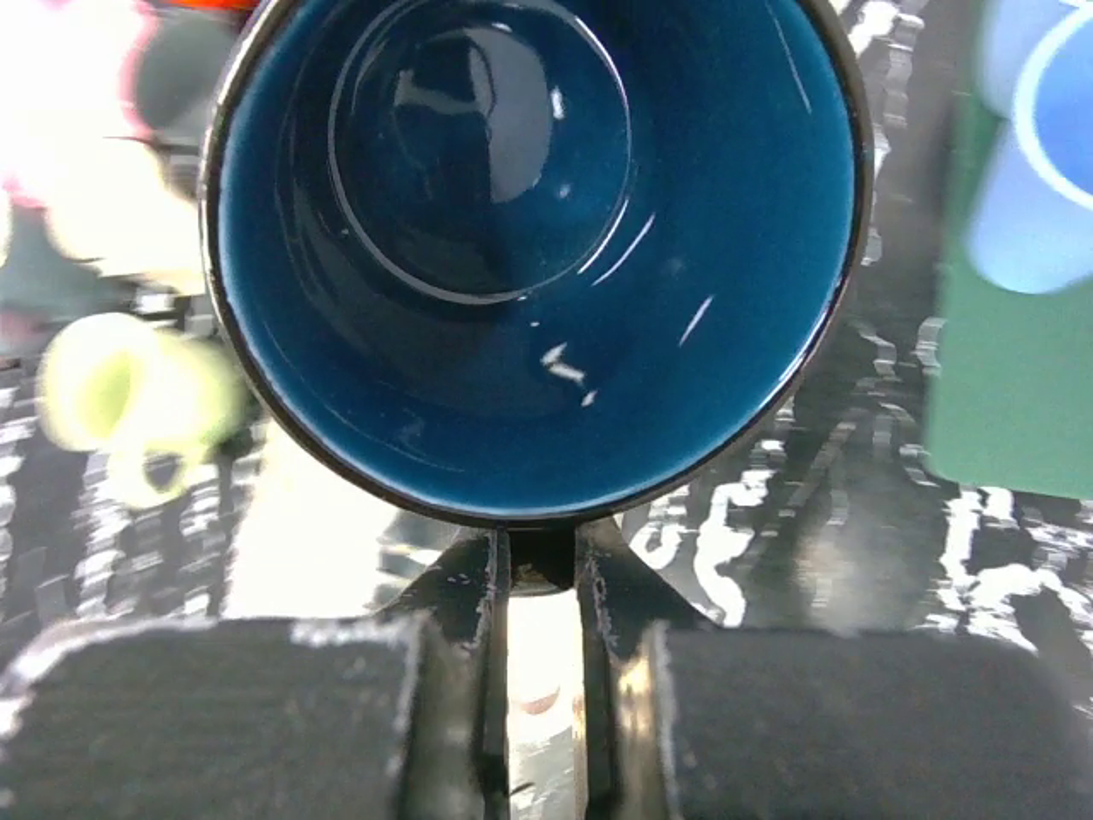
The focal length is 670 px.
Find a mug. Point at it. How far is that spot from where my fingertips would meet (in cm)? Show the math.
Where the fingertips would meet: pixel (545, 504), depth ≈ 14.9 cm
Mug: pixel (533, 246), depth ≈ 14.5 cm
Forward = object depth - fingertip depth = 14.5 - 14.9 = -0.4 cm
Right of the fingertips ≈ -0.2 cm
Down from the fingertips ≈ -5.6 cm
Straight-line distance = sqrt(forward^2 + right^2 + down^2) = sqrt((-0.4)^2 + (-0.2)^2 + (-5.6)^2) = 5.6 cm
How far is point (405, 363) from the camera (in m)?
0.127
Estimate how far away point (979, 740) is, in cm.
3.0
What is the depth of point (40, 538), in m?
0.547
